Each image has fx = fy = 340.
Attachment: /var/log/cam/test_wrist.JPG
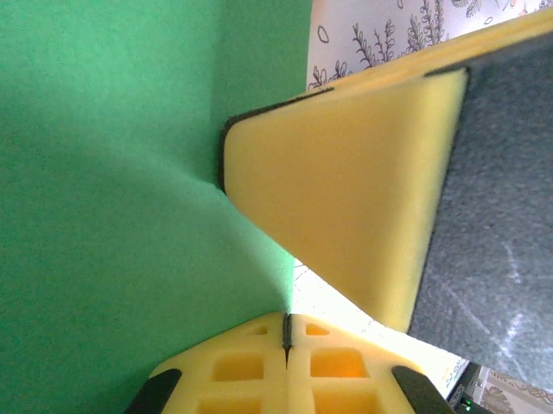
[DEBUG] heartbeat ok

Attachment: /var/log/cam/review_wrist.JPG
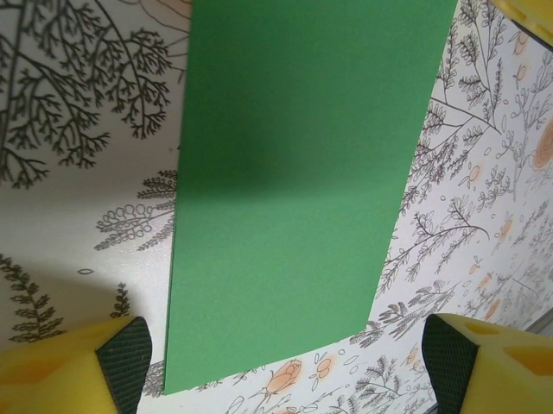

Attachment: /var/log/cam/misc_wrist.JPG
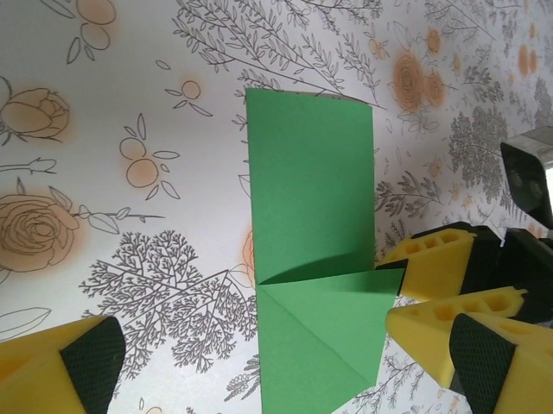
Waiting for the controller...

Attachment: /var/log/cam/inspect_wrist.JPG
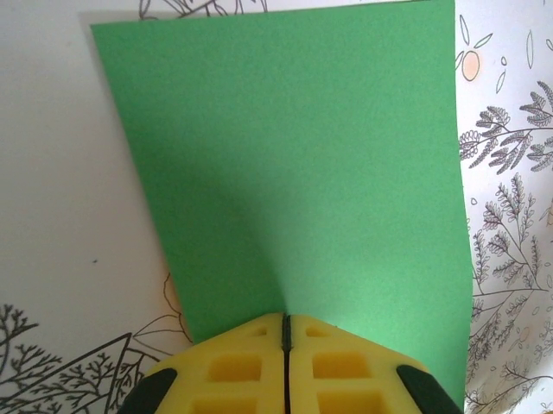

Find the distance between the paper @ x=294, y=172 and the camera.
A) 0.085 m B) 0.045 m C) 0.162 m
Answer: A
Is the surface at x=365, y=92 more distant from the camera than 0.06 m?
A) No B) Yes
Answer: B
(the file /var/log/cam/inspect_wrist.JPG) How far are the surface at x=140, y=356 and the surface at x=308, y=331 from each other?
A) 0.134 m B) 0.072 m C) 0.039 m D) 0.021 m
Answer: C
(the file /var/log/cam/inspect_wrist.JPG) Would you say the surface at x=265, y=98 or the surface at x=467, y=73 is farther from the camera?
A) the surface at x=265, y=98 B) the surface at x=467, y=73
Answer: B
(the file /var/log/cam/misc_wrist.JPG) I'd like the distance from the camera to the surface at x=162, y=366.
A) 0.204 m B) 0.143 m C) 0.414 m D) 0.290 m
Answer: B
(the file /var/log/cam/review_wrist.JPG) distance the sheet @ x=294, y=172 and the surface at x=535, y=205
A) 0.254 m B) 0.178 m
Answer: A
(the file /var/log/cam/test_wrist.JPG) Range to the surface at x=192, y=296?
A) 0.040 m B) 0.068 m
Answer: B
